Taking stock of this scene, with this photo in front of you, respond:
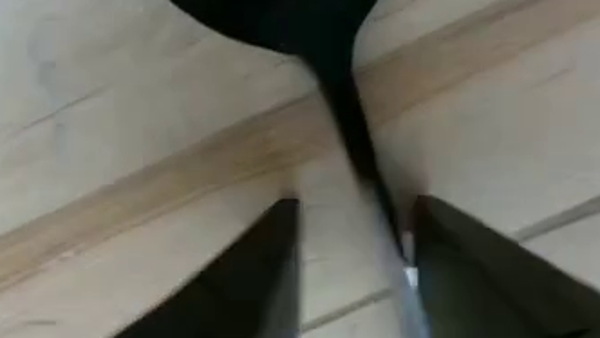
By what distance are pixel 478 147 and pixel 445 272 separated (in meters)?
0.02

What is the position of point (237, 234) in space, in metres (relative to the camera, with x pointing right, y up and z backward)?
(-0.010, -0.011, -0.099)

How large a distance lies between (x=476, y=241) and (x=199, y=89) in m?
0.05

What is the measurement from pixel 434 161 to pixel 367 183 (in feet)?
0.04

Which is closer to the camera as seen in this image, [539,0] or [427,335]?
[539,0]

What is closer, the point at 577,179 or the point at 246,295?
the point at 246,295

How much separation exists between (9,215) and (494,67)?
8.0 centimetres

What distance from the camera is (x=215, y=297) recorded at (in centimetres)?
7.0

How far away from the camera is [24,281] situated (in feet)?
0.33

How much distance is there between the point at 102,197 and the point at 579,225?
8.1 cm

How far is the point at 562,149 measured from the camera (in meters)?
0.10

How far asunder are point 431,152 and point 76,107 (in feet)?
0.18

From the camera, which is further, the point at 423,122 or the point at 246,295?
the point at 423,122

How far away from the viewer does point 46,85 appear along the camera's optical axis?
87 mm

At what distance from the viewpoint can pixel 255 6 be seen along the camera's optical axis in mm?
83

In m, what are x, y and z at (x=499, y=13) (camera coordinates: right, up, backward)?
(0.030, 0.023, -0.085)

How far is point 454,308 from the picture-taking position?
0.09 metres

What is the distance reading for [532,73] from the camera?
0.293ft

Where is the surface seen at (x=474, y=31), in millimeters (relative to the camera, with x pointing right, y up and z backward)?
(26, 21, -86)

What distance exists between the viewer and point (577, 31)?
8.7 cm

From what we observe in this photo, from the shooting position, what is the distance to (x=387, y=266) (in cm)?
10.3
